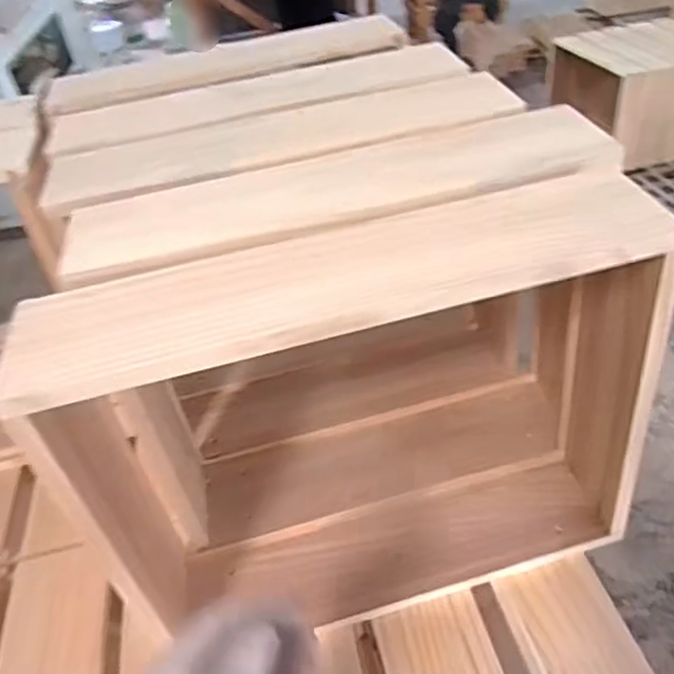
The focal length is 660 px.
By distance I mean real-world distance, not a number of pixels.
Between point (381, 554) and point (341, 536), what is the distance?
4.3cm

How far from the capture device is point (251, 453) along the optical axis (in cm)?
77.9

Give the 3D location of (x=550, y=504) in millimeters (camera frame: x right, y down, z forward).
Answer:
(216, 168, 665)

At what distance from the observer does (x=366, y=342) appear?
2.933ft

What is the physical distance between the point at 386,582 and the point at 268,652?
0.322 m

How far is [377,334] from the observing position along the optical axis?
898 mm

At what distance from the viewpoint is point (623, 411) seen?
0.535 metres

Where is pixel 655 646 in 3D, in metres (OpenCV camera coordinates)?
(0.657, 0.636, 1.362)

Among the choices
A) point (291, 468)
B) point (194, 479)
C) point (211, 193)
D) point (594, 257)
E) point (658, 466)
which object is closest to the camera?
point (594, 257)

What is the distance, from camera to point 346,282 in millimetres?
420

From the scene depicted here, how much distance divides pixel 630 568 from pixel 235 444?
110.9cm

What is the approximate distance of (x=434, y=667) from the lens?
0.588 m

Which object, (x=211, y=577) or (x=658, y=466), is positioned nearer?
(x=211, y=577)

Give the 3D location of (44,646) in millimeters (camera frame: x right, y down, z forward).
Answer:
(-275, 290, 660)

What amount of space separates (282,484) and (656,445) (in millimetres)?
1276

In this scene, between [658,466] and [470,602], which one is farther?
[658,466]

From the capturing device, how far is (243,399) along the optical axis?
838 millimetres

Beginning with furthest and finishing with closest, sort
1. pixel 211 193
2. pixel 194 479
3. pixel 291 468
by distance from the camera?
pixel 291 468, pixel 194 479, pixel 211 193

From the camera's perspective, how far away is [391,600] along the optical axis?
2.082 feet

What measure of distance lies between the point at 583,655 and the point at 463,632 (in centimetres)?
10.3

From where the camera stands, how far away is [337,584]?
638mm

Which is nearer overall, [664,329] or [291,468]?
[664,329]

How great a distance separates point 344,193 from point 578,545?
408mm
